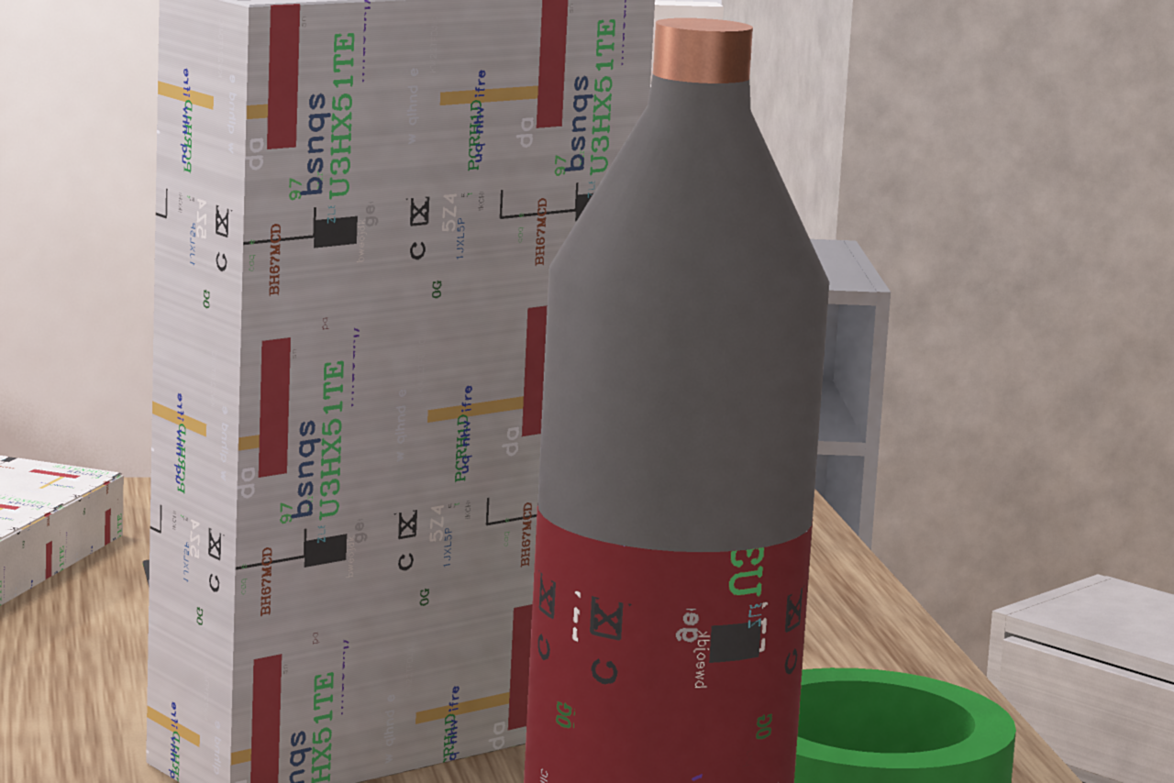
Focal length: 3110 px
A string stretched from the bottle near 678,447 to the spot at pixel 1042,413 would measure 2.8 m.
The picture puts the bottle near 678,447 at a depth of 0.9 m.
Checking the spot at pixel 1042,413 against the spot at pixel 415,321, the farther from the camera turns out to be the spot at pixel 1042,413.
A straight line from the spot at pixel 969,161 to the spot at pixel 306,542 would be 2.6 m long.
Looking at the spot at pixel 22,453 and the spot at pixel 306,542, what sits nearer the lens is the spot at pixel 306,542.
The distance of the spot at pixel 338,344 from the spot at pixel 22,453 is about 0.8 m.
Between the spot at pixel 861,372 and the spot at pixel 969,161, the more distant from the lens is the spot at pixel 969,161.
